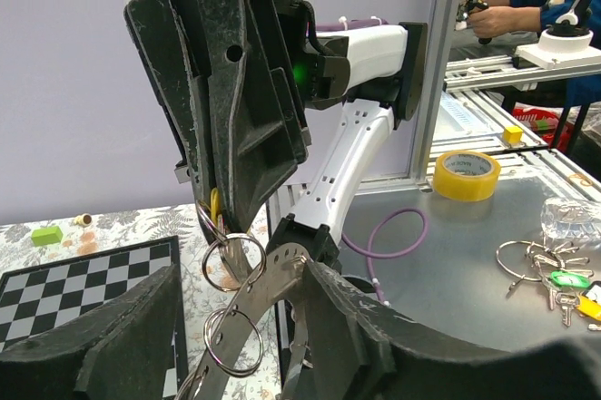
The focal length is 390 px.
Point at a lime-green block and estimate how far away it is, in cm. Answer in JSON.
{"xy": [45, 236], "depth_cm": 76.7}
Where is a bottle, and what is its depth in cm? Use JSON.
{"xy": [577, 219], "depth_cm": 57.2}
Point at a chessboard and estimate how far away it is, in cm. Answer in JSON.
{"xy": [51, 292], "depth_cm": 63.3}
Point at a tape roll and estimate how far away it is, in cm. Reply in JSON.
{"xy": [467, 170], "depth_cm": 73.6}
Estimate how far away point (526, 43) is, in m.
1.216
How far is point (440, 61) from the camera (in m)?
0.627
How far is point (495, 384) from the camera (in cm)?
3.6
